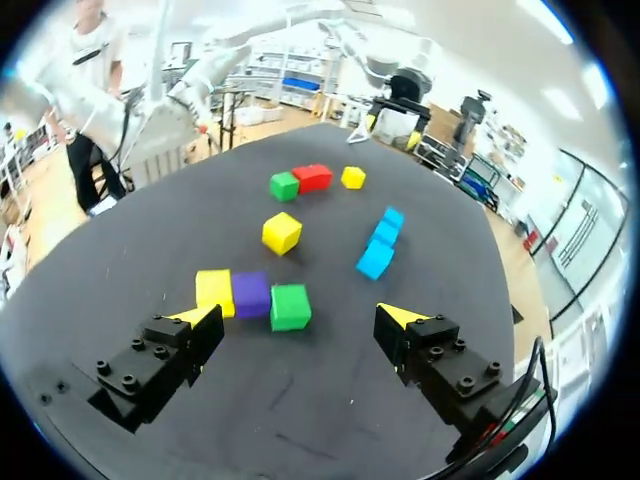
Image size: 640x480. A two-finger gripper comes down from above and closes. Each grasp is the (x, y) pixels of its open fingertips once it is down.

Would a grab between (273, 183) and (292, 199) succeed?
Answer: Yes

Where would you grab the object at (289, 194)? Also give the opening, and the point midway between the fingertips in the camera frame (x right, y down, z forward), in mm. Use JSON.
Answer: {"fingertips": [[267, 181], [298, 202]], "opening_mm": 68, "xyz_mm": [-36, -62, 316]}

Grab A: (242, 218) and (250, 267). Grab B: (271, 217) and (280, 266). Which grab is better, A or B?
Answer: B

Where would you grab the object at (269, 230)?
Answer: [[261, 227], [302, 251]]

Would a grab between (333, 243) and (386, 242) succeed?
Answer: No

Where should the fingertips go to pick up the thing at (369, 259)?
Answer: [[354, 252], [389, 275]]

